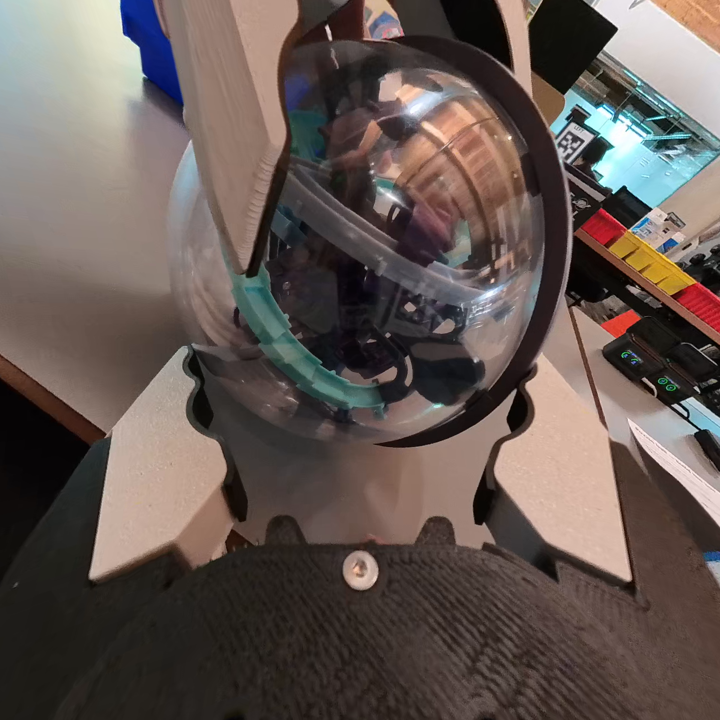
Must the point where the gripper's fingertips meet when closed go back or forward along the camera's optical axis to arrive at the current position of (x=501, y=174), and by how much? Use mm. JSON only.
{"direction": "back", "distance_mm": 64}

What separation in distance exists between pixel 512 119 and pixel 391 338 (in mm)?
74

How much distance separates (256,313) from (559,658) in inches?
3.63

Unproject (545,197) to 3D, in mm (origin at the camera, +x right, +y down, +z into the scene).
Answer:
(55, -49, 90)

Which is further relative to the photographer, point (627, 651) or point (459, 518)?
point (459, 518)

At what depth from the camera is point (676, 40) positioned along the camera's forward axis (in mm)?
4737

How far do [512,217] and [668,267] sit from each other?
2034mm

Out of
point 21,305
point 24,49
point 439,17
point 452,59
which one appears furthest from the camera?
point 24,49

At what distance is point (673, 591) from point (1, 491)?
0.202 m

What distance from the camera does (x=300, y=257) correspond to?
0.282 feet

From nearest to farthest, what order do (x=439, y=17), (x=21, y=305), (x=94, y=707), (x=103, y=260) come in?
(x=94, y=707), (x=439, y=17), (x=21, y=305), (x=103, y=260)

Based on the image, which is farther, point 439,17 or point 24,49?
point 24,49

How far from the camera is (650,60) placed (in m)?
4.938

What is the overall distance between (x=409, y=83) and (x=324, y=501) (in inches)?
6.92

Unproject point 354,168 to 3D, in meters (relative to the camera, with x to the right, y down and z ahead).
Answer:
(-0.001, -0.052, 0.082)

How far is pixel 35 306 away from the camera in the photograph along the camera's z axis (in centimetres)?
15.4

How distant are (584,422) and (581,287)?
251.9cm

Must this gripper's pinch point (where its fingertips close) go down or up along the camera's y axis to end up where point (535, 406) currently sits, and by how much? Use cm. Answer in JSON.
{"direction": "down", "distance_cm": 2.8}

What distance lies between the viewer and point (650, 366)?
53.9 cm

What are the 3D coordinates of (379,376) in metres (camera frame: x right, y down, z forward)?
(0.006, 0.005, 0.099)

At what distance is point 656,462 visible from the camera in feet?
1.255

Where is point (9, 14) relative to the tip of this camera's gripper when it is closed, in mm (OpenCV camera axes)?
(-361, -341, 158)

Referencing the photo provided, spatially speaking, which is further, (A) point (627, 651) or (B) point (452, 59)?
(B) point (452, 59)

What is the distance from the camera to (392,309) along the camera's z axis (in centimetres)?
9.0

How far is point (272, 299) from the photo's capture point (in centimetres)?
8.9

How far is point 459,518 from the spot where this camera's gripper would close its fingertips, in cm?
14.0

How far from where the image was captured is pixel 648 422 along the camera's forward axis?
1.552ft
